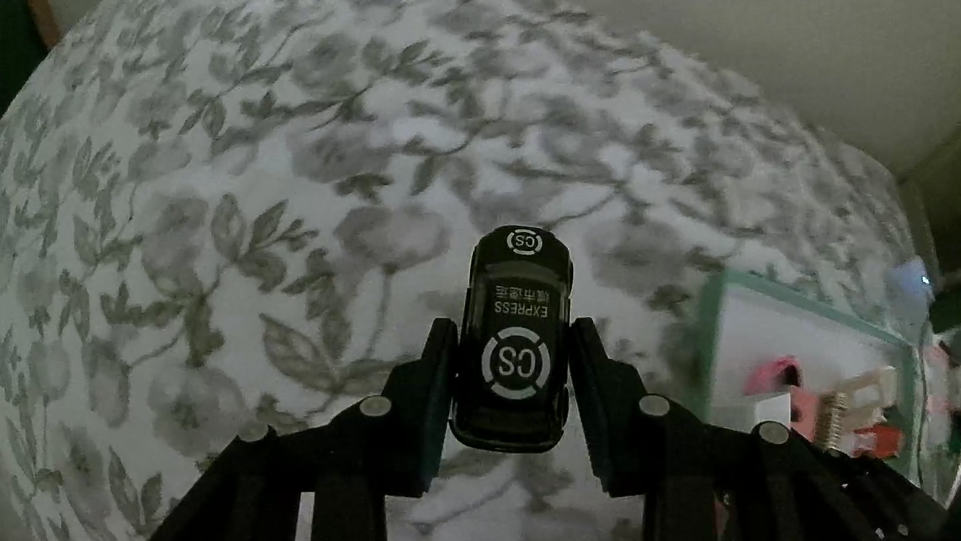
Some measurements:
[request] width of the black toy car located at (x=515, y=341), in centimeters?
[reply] 3.1 cm
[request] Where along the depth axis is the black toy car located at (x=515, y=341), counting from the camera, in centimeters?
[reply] 10.5 cm
